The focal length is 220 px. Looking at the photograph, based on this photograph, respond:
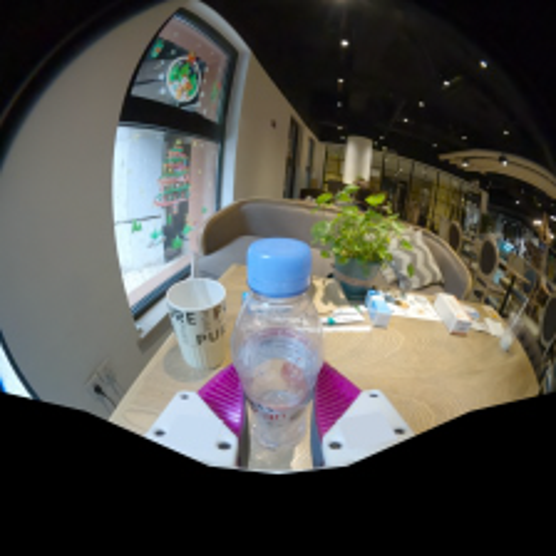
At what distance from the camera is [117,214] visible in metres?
0.748

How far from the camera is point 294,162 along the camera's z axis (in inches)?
158.63

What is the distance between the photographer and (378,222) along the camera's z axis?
50.8 centimetres

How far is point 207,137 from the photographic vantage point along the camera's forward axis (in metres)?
1.265

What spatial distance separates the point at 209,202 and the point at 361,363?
5.485 ft

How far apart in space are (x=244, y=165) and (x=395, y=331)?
1.871 metres

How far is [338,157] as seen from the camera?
5.558 metres

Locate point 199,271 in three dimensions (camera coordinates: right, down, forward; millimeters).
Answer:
(-430, -27, 1119)

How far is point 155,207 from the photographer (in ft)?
3.331

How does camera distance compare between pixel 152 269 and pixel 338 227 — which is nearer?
pixel 338 227

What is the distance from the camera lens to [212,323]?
0.284m

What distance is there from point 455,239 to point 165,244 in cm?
338.5

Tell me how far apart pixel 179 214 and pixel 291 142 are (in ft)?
10.748

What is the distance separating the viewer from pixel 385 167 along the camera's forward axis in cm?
496.4

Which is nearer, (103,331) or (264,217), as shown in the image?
(103,331)

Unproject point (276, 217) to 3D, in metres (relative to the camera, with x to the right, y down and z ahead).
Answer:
(-0.019, -0.435, 1.545)

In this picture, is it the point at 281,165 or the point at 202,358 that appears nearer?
the point at 202,358

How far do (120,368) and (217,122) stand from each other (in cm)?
172.3

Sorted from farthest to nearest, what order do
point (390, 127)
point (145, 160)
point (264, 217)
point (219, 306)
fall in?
point (390, 127) → point (264, 217) → point (145, 160) → point (219, 306)

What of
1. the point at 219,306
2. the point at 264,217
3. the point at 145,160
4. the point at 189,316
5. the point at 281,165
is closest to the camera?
the point at 189,316

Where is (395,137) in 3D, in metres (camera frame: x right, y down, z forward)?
(3.026, -3.611, 4.112)

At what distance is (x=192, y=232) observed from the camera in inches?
58.46

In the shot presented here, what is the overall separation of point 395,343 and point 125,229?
3.748 feet
